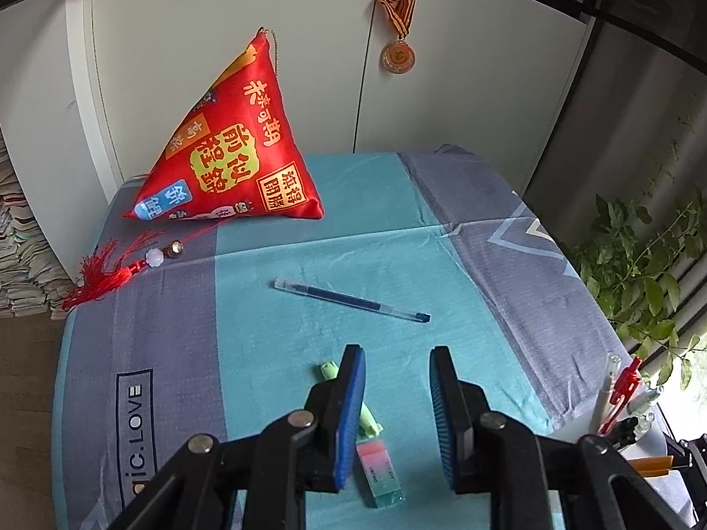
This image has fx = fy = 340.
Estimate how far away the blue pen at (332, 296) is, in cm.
31.0
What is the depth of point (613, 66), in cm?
60.4
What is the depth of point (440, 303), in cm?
31.5
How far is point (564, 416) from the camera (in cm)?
25.2
